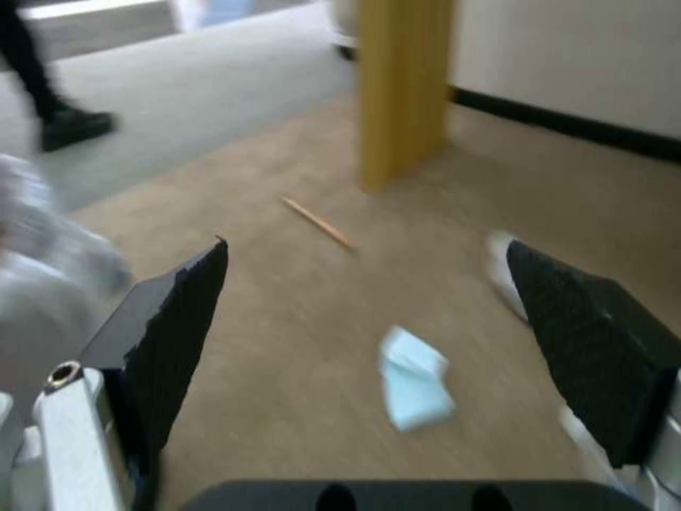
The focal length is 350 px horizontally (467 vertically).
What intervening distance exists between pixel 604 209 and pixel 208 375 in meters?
0.887

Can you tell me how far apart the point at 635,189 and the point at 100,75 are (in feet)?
9.042

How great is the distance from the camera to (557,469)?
1.353ft

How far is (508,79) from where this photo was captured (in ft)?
3.759

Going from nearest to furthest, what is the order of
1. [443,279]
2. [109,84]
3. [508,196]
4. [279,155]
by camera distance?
[443,279]
[508,196]
[279,155]
[109,84]

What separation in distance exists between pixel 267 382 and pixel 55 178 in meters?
1.087

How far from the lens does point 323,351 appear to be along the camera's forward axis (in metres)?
0.563

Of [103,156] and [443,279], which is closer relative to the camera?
[443,279]

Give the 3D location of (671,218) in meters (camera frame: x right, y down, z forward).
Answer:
(0.733, -0.060, 0.734)

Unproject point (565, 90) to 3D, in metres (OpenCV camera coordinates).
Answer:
(0.698, -0.380, 1.031)

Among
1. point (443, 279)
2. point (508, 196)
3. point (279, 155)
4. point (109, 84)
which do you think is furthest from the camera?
point (109, 84)

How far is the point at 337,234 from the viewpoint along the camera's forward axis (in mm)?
772

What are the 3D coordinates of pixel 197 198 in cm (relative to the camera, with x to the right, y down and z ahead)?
(-39.9, -11.9, 95.1)

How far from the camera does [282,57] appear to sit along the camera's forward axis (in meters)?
2.111

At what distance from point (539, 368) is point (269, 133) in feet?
3.420

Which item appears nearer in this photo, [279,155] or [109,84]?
[279,155]

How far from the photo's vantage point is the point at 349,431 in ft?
1.533

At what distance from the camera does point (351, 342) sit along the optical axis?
57.0 centimetres

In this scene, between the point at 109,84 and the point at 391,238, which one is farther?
the point at 109,84

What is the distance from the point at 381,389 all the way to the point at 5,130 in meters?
1.853

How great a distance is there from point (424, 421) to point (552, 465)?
15.9 centimetres

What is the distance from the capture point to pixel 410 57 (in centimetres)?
86.5

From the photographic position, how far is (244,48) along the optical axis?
2405mm
